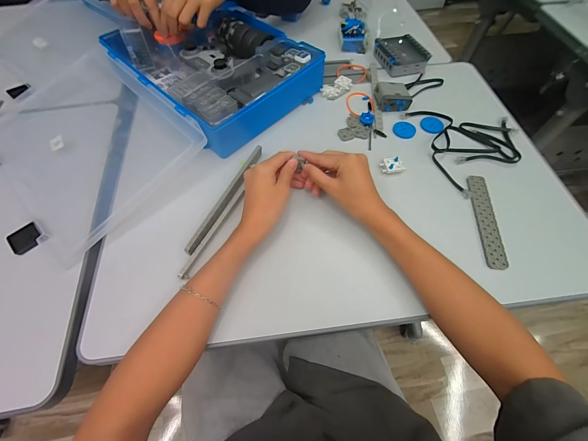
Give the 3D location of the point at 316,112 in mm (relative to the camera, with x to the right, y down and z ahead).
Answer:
(41, -200, 495)

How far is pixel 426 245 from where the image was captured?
12.96 inches

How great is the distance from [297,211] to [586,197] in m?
1.504

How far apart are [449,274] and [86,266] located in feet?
1.487

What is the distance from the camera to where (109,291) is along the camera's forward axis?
0.344 m

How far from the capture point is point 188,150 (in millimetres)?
399

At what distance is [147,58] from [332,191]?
18.37 inches

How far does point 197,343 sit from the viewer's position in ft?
0.904

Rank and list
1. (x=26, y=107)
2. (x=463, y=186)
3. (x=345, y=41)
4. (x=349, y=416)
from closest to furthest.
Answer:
(x=349, y=416), (x=463, y=186), (x=26, y=107), (x=345, y=41)

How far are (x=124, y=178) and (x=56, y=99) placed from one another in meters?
0.290

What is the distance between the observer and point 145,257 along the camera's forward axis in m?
0.378

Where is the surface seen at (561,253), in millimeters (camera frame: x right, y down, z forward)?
(380, 47, 379)

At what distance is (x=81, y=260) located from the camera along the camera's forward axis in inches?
13.80

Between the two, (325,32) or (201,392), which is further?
(325,32)

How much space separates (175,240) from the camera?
0.406 m

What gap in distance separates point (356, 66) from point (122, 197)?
51.7cm

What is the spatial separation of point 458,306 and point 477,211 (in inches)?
6.72

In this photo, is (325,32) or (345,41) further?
(325,32)

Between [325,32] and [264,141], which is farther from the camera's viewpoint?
[325,32]

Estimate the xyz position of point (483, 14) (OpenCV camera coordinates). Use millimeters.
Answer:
(661, -719, 931)

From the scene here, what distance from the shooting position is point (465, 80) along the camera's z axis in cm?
53.1

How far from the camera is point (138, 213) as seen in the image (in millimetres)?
378

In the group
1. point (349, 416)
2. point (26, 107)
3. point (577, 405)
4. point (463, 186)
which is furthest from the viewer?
point (26, 107)
